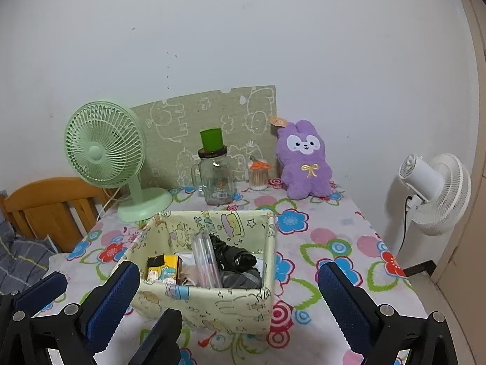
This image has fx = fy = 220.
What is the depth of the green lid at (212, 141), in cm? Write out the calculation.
Physical size ≈ 5.2 cm
Endpoints: (210, 128), (214, 150)
Size in pixels = √((214 − 210)² + (150 − 128)²) = 22 px
Depth = focal length × physical size ÷ size in pixels = 220 × 5.2 ÷ 22 = 52.0 cm
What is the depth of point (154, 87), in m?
0.545
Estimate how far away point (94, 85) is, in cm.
52.8
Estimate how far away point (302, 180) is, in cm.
50.8
